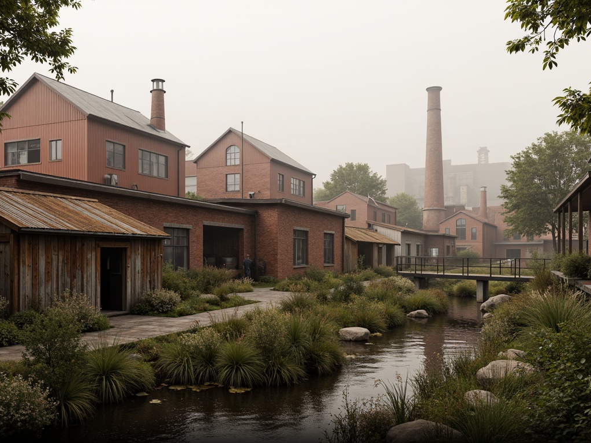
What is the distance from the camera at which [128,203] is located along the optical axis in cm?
1822

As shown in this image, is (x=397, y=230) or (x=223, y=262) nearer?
(x=223, y=262)

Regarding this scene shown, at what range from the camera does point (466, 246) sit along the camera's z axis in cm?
6469

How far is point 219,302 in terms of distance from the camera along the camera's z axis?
54.0 ft

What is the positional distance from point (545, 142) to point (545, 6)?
37522 millimetres

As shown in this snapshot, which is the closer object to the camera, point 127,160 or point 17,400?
point 17,400

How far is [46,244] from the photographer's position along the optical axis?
36.9 ft

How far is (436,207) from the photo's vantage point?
5999 cm

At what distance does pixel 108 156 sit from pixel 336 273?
49.0ft

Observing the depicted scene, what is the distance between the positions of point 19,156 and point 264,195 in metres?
17.2

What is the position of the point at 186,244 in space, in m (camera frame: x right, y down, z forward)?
(-4.70, 1.00, 21.85)

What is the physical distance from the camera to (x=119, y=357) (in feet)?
27.5

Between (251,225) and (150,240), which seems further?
(251,225)

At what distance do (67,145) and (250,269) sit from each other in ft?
35.2

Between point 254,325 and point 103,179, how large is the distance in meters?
17.3

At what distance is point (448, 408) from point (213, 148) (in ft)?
120

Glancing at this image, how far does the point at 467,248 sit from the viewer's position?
64.4 meters

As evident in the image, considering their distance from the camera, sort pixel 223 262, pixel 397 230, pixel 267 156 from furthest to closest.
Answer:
pixel 397 230, pixel 267 156, pixel 223 262

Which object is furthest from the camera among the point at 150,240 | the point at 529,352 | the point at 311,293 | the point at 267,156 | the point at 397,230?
the point at 397,230

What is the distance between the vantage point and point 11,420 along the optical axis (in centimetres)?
600

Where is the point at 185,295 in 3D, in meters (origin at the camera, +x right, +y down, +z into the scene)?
(-3.54, 2.39, 16.38)

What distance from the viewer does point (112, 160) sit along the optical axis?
2552 cm

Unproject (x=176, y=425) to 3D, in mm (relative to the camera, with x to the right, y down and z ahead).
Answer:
(-1644, 2813, 7012)
